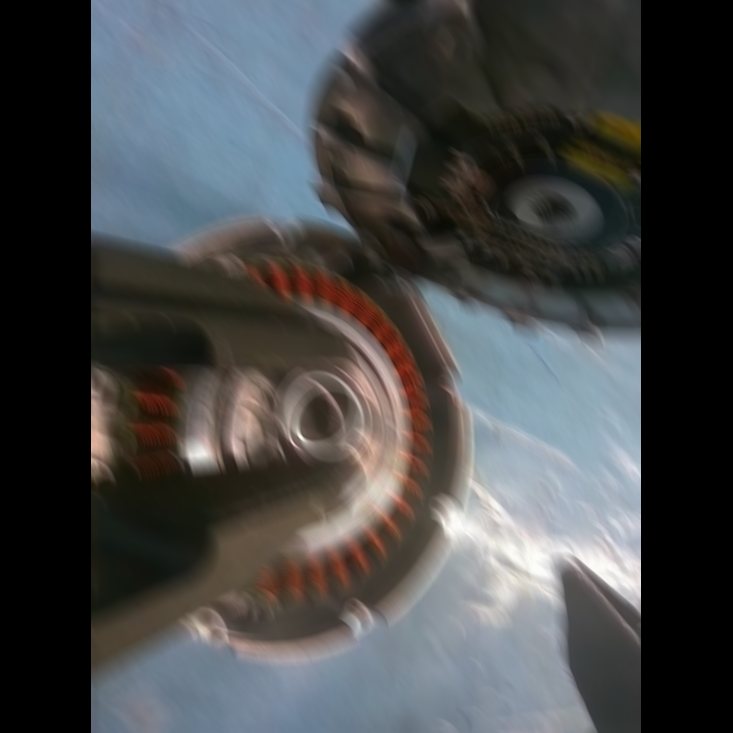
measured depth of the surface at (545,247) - 9.8 centimetres
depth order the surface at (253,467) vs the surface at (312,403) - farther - The surface at (312,403)
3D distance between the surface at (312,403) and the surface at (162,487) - 4.1 centimetres
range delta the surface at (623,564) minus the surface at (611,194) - 15.2 centimetres
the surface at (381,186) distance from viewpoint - 9.0 centimetres
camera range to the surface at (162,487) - 7.5 centimetres
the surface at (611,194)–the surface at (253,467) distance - 8.2 centimetres
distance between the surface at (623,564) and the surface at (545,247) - 20.5 centimetres
